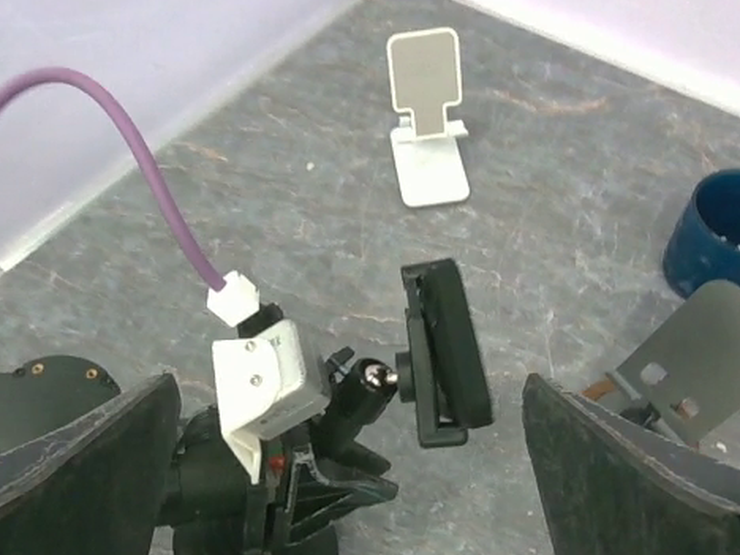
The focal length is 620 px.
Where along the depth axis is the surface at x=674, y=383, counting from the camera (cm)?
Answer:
That's 40.4 cm.
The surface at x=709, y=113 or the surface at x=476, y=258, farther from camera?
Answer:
The surface at x=709, y=113 is the farther one.
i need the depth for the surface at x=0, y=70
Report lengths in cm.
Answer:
58.0 cm from the camera.
